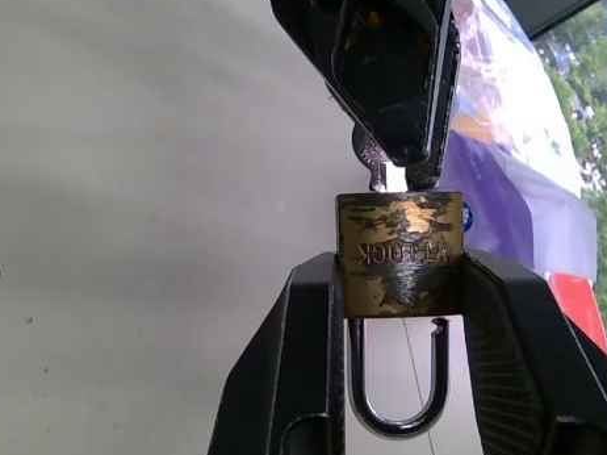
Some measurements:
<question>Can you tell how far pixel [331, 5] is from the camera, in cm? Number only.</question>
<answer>9.0</answer>
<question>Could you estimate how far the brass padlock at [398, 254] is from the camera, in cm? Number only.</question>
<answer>9.5</answer>
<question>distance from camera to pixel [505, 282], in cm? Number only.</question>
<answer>7.7</answer>
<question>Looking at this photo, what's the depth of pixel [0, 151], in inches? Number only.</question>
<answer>6.9</answer>
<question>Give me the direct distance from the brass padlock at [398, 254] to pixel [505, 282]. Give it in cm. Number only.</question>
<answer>2.2</answer>
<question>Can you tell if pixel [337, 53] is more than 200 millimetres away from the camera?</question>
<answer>No.</answer>
